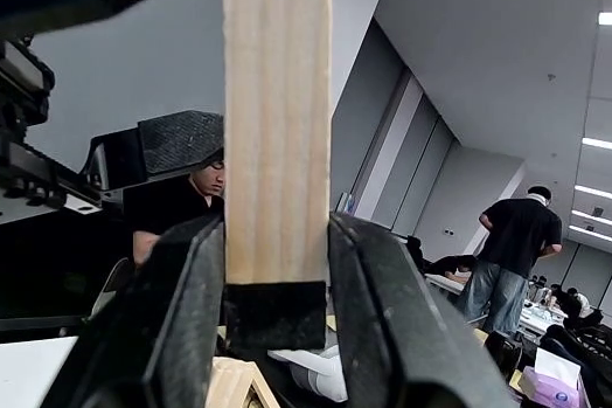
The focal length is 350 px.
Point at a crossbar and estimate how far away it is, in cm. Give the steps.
Location: (277, 73)
Edges: (225, 125), (329, 125)
Apparent span = 329 - 225 = 104 px
Physical span ≈ 2.8 cm
Depth = focal length · physical span / apparent span = 350 · 2.8 / 104 = 9.4 cm
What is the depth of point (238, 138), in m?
0.09
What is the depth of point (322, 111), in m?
0.09
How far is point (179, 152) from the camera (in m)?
0.16
